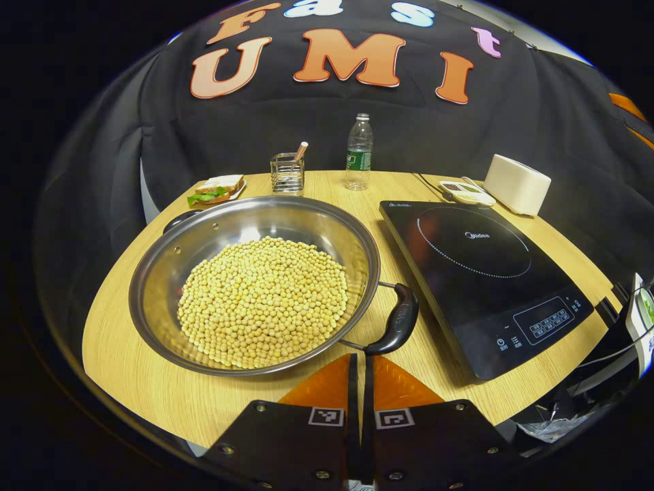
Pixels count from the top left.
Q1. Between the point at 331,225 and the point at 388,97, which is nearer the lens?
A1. The point at 331,225.

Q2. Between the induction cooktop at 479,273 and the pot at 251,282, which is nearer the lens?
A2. The induction cooktop.

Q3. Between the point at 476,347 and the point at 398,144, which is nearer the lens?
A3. The point at 476,347.

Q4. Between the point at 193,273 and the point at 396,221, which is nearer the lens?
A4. The point at 193,273.

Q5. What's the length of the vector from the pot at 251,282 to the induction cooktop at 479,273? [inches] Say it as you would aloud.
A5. Eleven inches.

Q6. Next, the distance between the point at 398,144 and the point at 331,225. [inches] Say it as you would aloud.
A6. Twenty-five inches.

